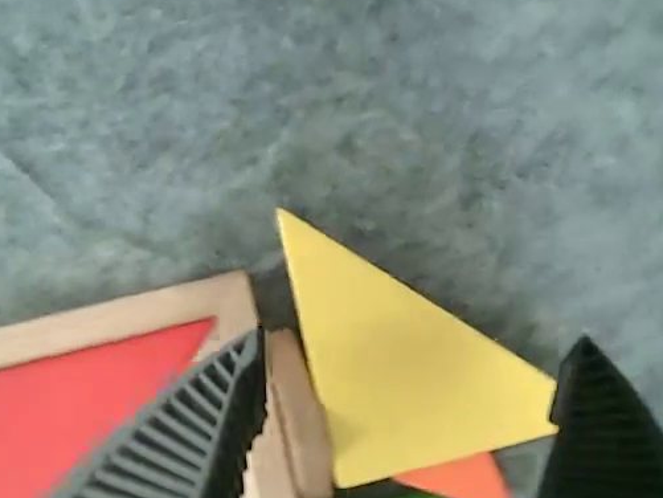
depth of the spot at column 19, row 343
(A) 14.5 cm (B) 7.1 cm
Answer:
A
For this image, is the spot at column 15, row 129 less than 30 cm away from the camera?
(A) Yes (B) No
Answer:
A
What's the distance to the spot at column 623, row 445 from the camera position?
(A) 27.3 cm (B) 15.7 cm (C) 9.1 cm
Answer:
C
